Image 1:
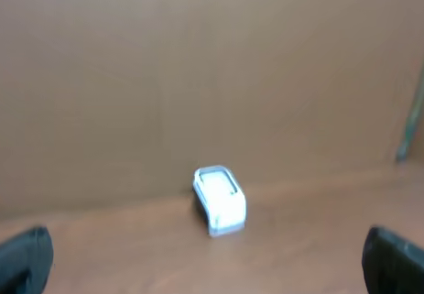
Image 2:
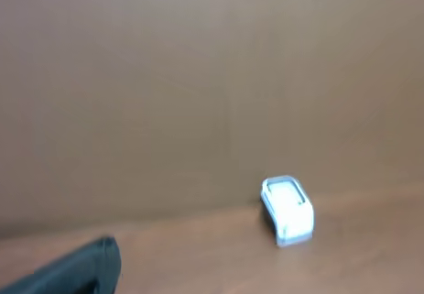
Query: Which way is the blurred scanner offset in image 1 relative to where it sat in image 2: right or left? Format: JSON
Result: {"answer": "left"}
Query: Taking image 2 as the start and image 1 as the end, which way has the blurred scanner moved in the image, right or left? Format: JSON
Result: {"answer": "left"}
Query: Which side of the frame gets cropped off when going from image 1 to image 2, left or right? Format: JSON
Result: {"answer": "right"}
